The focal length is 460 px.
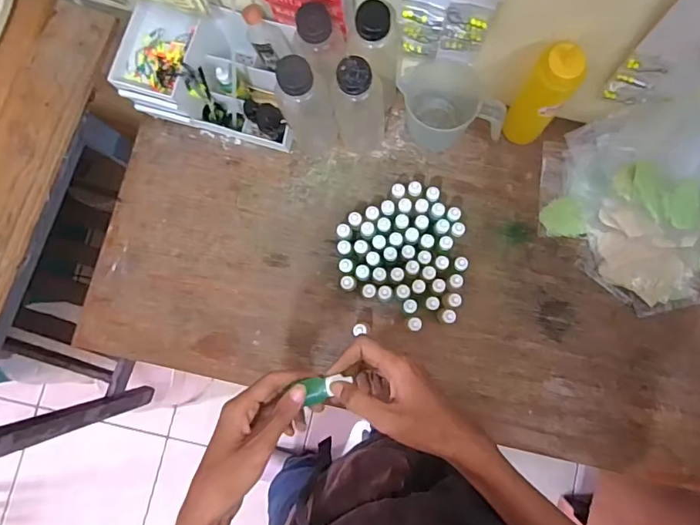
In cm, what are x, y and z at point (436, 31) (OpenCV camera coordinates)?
(10.5, -27.5, 54.1)

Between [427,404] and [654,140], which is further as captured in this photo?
[654,140]

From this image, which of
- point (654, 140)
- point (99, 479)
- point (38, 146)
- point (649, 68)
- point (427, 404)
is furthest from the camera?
point (99, 479)

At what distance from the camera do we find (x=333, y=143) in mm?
695

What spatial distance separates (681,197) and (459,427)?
1.575ft

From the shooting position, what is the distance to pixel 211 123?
0.701 m

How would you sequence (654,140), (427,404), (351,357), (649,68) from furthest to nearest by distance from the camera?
1. (654,140)
2. (649,68)
3. (351,357)
4. (427,404)

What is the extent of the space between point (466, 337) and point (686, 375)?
0.320 meters

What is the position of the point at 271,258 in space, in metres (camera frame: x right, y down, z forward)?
(-0.111, -0.005, 0.691)

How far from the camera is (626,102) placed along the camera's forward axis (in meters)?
0.587

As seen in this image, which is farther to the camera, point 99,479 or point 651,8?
point 99,479

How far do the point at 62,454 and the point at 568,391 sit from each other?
1.346m

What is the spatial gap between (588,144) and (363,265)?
365mm

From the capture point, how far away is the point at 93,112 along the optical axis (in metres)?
0.725

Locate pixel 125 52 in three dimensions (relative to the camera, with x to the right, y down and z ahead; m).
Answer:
(-0.294, -0.279, 0.641)

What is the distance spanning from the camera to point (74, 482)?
1359mm

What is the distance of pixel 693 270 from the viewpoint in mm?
611

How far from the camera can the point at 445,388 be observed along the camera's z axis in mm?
643

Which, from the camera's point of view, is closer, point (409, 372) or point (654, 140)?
point (409, 372)

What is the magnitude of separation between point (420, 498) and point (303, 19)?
1.708 ft

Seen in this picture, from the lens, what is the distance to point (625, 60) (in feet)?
1.660

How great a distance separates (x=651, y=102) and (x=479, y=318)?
369 millimetres

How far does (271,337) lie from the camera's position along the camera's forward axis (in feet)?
2.229
